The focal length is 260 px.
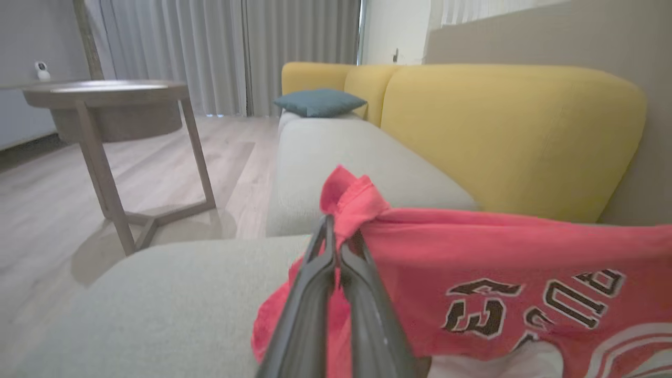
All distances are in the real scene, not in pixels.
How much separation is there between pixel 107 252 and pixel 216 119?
8.555 feet

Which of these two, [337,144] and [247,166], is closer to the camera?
[337,144]

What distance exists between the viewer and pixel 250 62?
3.226m

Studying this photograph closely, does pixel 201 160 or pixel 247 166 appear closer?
pixel 201 160

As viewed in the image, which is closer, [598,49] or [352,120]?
[598,49]

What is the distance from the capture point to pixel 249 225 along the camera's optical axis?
1.120 m

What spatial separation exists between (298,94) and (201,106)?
2302mm

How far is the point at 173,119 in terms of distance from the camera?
888mm

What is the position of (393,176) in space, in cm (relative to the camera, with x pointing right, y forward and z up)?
(16.6, 73.7, 6.8)

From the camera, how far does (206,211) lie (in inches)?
47.43

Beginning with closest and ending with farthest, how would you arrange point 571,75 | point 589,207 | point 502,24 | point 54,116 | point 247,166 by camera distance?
point 571,75 → point 589,207 → point 54,116 → point 502,24 → point 247,166

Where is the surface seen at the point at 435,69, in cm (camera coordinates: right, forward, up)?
(42.4, 107.8, 55.8)

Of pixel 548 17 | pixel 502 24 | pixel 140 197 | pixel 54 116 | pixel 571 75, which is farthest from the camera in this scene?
pixel 140 197

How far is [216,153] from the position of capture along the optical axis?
1985 millimetres

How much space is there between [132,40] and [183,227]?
326.8 cm

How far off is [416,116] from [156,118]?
99.4cm

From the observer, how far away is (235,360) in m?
0.245

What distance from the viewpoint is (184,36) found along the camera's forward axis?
2.998m

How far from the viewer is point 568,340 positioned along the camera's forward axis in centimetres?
22.5

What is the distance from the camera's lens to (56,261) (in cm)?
85.4

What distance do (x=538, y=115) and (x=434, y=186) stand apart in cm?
28.5

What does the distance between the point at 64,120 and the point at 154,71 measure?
10.295 feet

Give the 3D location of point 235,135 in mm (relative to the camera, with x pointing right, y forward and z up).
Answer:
(-984, 2499, 633)
